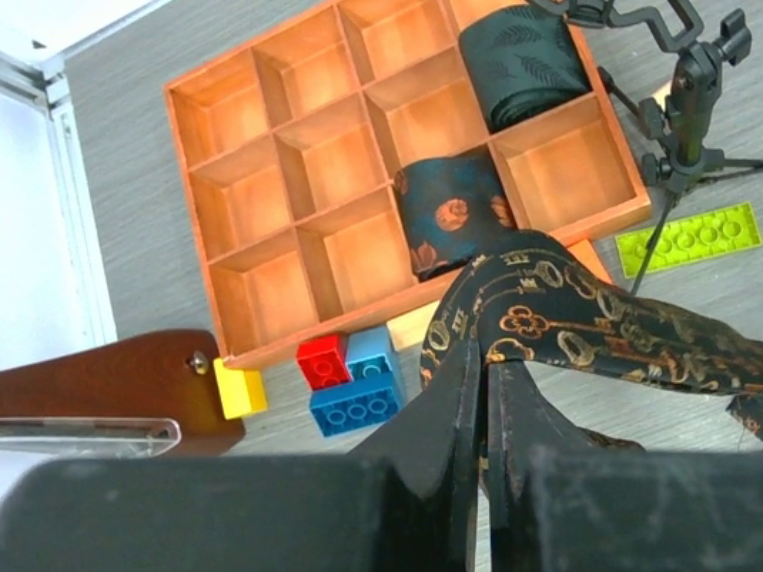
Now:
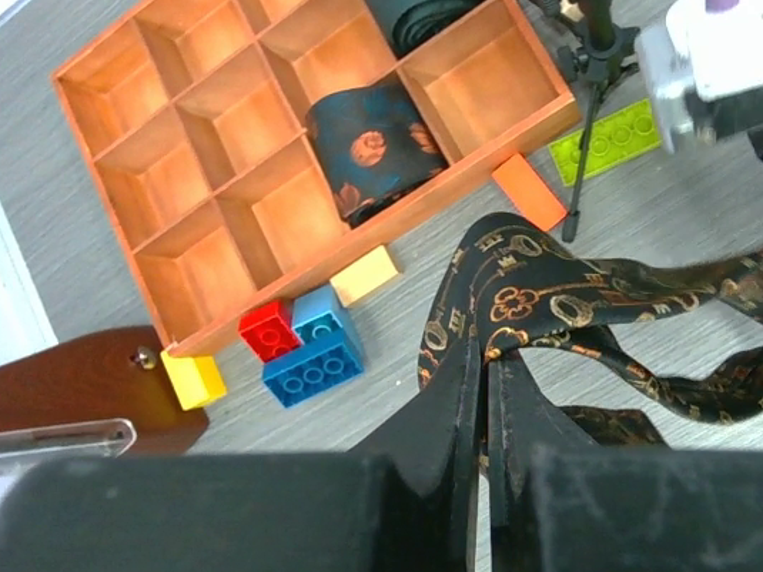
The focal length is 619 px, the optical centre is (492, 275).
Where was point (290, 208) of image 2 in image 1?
[360, 248]
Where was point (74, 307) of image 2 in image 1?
[138, 299]
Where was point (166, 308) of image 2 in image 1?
[228, 320]
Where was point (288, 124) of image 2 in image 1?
[374, 172]
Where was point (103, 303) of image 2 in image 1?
[165, 300]
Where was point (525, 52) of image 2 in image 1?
[609, 146]
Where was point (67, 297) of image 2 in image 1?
[133, 288]
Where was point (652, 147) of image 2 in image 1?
[714, 256]
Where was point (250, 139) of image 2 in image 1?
[334, 176]
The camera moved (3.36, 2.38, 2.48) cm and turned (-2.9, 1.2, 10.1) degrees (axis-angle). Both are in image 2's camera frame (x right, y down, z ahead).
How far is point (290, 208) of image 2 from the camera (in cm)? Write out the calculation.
Match in image 1: (360, 248)
Lens distortion: small
Corrected for the turn = (360, 248) rotated by (2.9, -1.2, -10.1) degrees = (341, 241)
Parallax in x = 341 - 290 = 51 px
Pixels from centre = 341 - 492 = -151 px
Depth = (focal length * move right - pixels from centre * move ahead) / parallax = (619 * 3.36 - (-151) * 2.48) / 51 = (2079.84 - (-374.48)) / 51 = 2454.32 / 51 = 48.1 cm
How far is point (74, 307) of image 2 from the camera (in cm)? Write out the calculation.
Match in image 1: (138, 299)
Lens distortion: small
Corrected for the turn = (138, 299) rotated by (2.9, -1.2, -10.1) degrees = (129, 331)
Parallax in x = 129 - 74 = 55 px
Pixels from centre = 129 - 492 = -363 px
Depth = (focal length * move right - pixels from centre * move ahead) / parallax = (619 * 3.36 - (-363) * 2.48) / 55 = (2079.84 - (-900.24)) / 55 = 2980.08 / 55 = 54.2 cm
